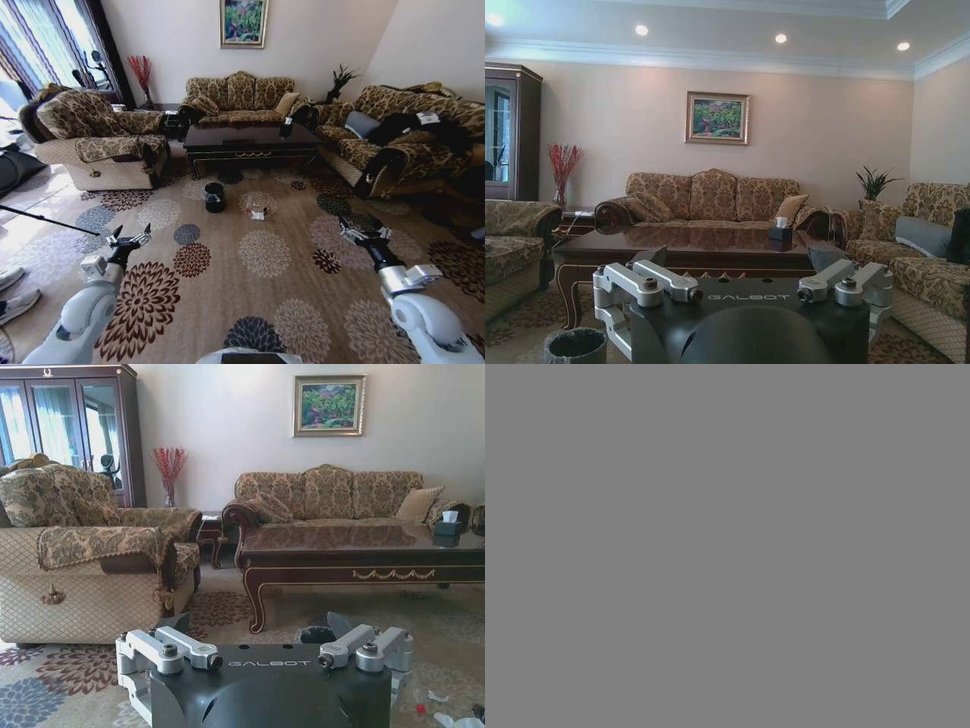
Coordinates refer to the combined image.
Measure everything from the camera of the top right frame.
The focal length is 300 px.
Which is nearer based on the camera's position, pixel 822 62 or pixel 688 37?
pixel 688 37

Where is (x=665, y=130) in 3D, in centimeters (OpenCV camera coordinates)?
(-73.2, -65.9, 370.4)

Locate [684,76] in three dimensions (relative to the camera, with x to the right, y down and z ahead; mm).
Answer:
(-488, -1333, 3704)

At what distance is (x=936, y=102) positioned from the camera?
3.52m

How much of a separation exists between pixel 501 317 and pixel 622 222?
1.16 metres

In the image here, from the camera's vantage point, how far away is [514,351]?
149.9cm

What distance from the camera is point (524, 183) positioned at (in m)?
3.35

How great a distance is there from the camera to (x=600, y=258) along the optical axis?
1635 mm

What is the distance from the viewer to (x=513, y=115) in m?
3.20

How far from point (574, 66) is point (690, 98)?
1.46 meters

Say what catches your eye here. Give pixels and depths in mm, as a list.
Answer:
- bin [576,345]: 1223 mm
- table [690,246]: 1782 mm

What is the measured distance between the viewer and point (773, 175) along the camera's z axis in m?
3.78

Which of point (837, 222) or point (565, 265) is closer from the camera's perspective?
point (565, 265)

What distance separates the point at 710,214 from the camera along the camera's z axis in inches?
133.46

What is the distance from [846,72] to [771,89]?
1.03 meters

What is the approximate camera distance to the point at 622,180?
12.094 ft

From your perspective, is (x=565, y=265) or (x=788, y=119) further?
(x=788, y=119)

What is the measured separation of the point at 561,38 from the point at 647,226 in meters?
2.71
